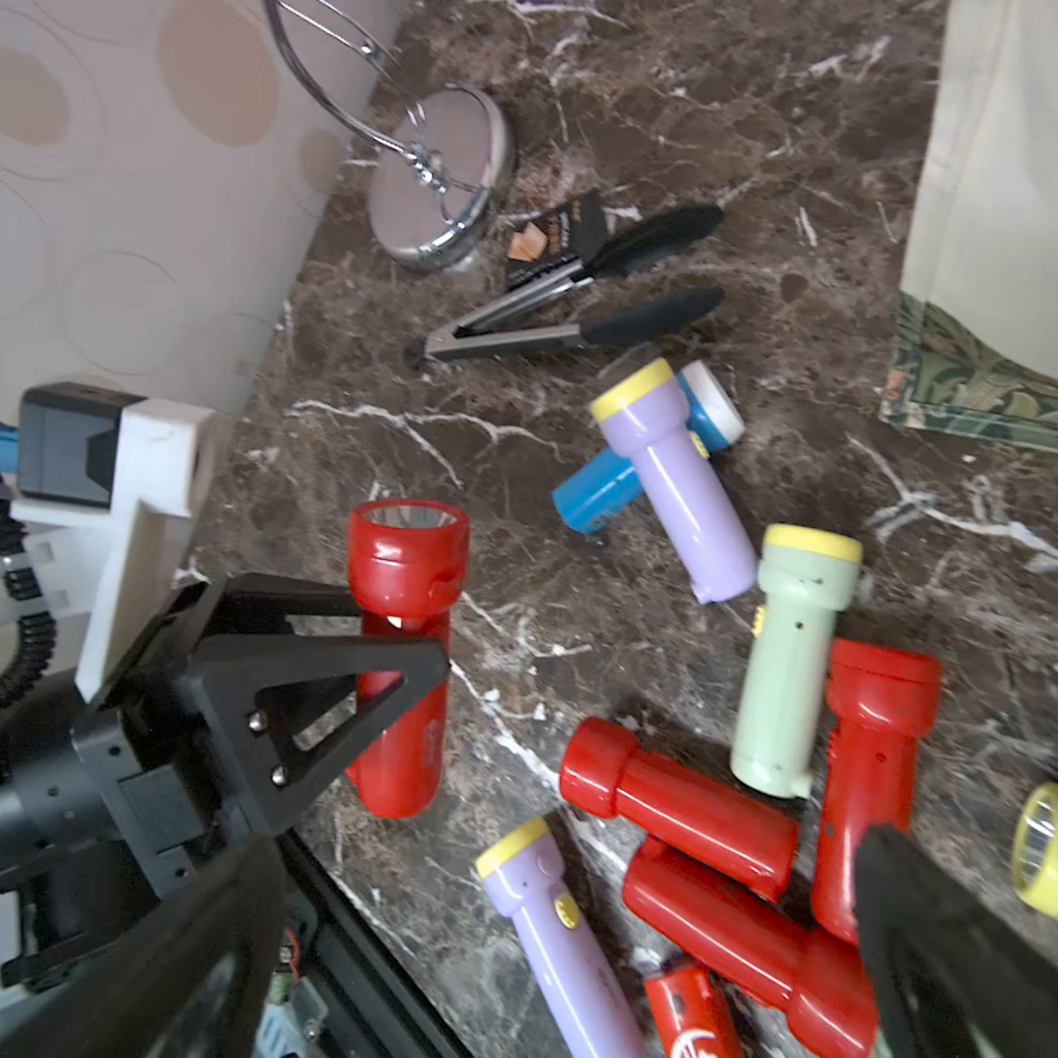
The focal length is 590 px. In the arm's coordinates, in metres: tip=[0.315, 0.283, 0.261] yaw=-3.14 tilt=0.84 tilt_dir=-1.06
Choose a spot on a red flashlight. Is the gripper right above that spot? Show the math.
Red flashlight: pixel (883, 685)
Spot straight below the gripper: (790, 747)
Gap right in the image ≈ 0.042 m
Gap up in the image ≈ 0.027 m
Image right, in the arm's axes = (cos(yaw), sin(yaw)) = (cos(-3.14), sin(-3.14)) = (-1.000, -0.002)
Image up, in the arm's axes = (-sin(yaw), cos(yaw)) = (0.002, -1.000)
Move = gap right × image right + gap up × image up = 0.042 × (-1.000, -0.002) + 0.027 × (0.002, -1.000) = (-0.042, -0.027) m
Goal = tip + move = (0.315, 0.283) + (-0.042, -0.027) = (0.273, 0.256) m
Length of the move = √((-0.042)² + (-0.027)²) = 0.050 m
Lined up (within 0.02 m)? 0.050 ≥ 0.02, so no
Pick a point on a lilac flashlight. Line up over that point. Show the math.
Lilac flashlight: pixel (643, 406)
Spot straight below the gripper: (790, 747)
Gap right in the image ≈ -0.048 m
Gap up in the image ≈ 0.149 m
Image right, in the arm's axes = (cos(yaw), sin(yaw)) = (cos(-3.14), sin(-3.14)) = (-1.000, -0.002)
Image up, in the arm's axes = (-sin(yaw), cos(yaw)) = (0.002, -1.000)
Move = gap right × image right + gap up × image up = -0.048 × (-1.000, -0.002) + 0.149 × (0.002, -1.000) = (0.048, -0.149) m
Goal = tip + move = (0.315, 0.283) + (0.048, -0.149) = (0.363, 0.134) m
Length of the move = √(0.048² + (-0.149)²) = 0.157 m
Lined up before the move (within 0.02 m)? 0.157 ≥ 0.02, so no
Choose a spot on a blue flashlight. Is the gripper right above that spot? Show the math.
Blue flashlight: pixel (601, 490)
Spot straight below the gripper: (790, 747)
Gap right in the image ≈ -0.095 m
Gap up in the image ≈ 0.129 m
Image right, in the arm's axes = (cos(yaw), sin(yaw)) = (cos(-3.14), sin(-3.14)) = (-1.000, -0.002)
Image up, in the arm's axes = (-sin(yaw), cos(yaw)) = (0.002, -1.000)
Move = gap right × image right + gap up × image up = -0.095 × (-1.000, -0.002) + 0.129 × (0.002, -1.000) = (0.095, -0.129) m
Goal = tip + move = (0.315, 0.283) + (0.095, -0.129) = (0.410, 0.154) m
Length of the move = √(0.095² + (-0.129)²) = 0.160 m
Lined up (within 0.02 m)? 0.160 ≥ 0.02, so no
